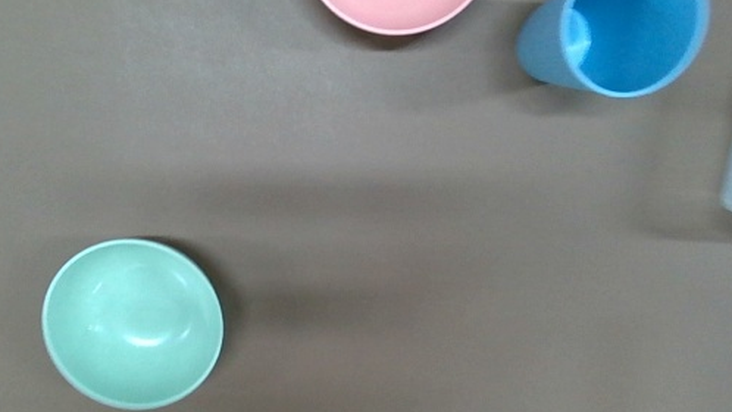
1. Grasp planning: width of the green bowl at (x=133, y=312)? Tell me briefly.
The width of the green bowl at (x=133, y=312) is 13.5 centimetres.
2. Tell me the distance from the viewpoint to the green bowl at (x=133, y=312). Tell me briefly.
Along the camera's viewing axis, the green bowl at (x=133, y=312) is 47.1 centimetres out.
